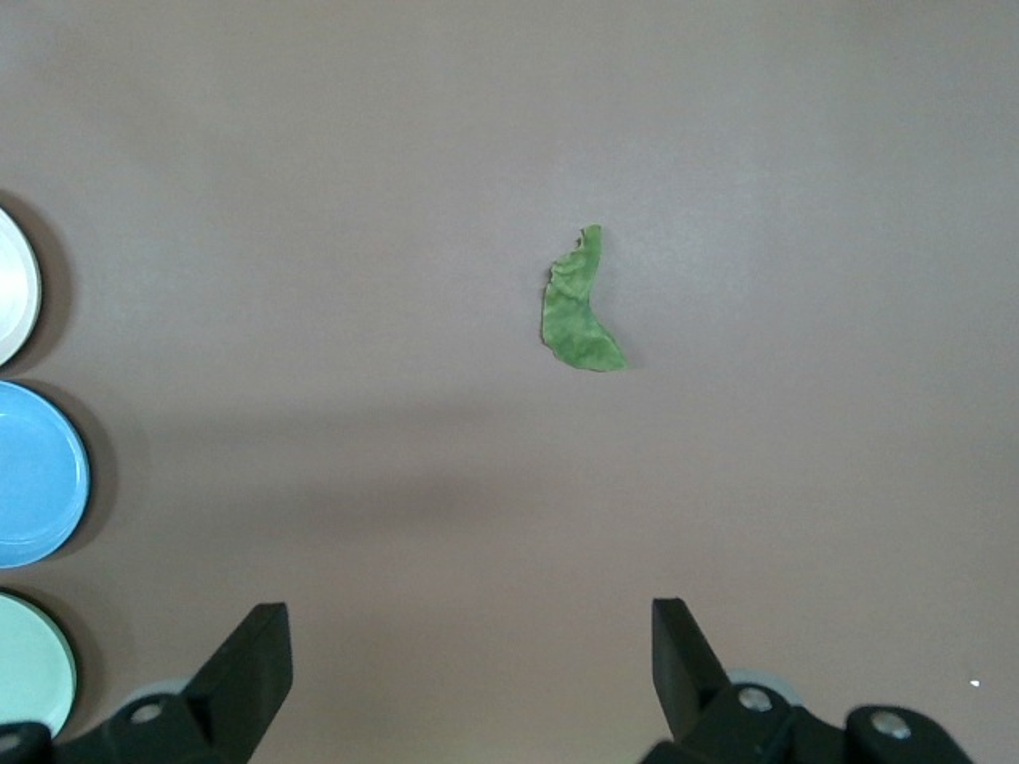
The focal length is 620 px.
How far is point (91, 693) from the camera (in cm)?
68.2
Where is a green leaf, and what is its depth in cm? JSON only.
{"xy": [581, 343], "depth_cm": 61.8}
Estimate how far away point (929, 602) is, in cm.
64.2
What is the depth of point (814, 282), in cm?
60.6
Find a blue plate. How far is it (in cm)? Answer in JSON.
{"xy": [43, 462], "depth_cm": 64.2}
